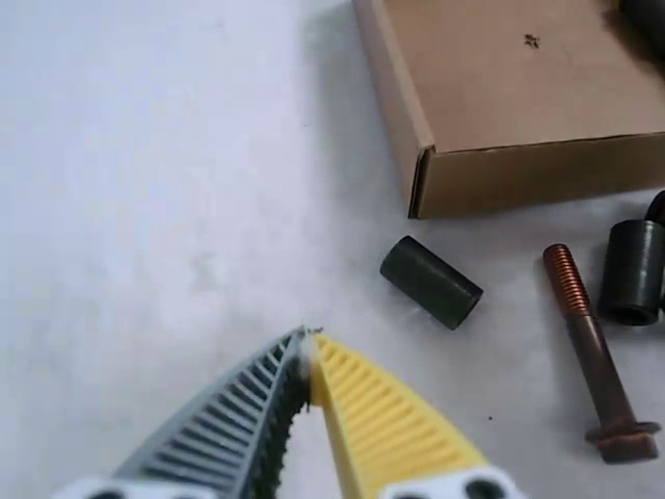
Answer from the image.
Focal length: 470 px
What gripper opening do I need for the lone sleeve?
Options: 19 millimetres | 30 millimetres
19 millimetres

